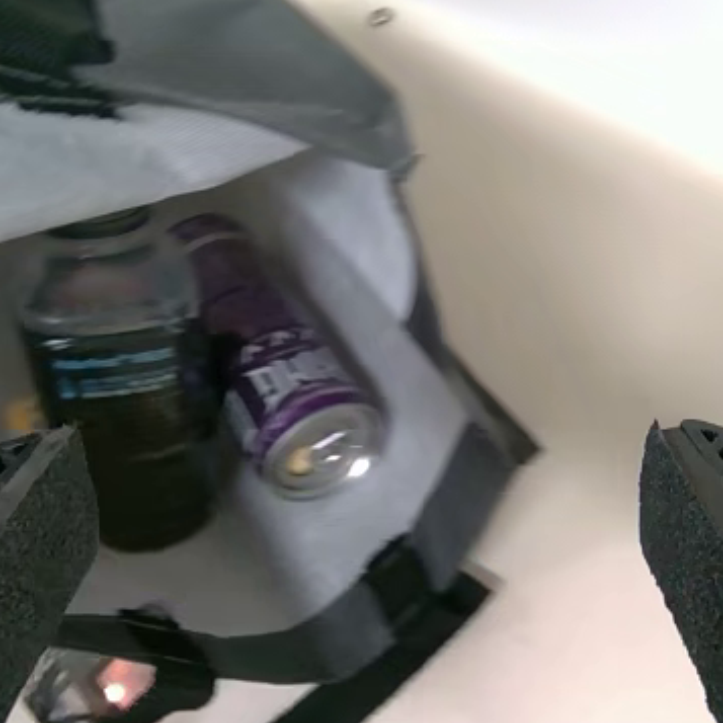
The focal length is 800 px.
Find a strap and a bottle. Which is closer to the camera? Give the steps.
Strap: at (331, 711), depth ~ 31.5 cm
Bottle: at (106, 290), depth ~ 27.3 cm
Depths: 27.3 < 31.5
Answer: bottle
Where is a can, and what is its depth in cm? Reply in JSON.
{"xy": [304, 422], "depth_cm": 30.6}
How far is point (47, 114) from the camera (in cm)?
19.8
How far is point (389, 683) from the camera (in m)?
0.32
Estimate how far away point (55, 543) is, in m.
0.10
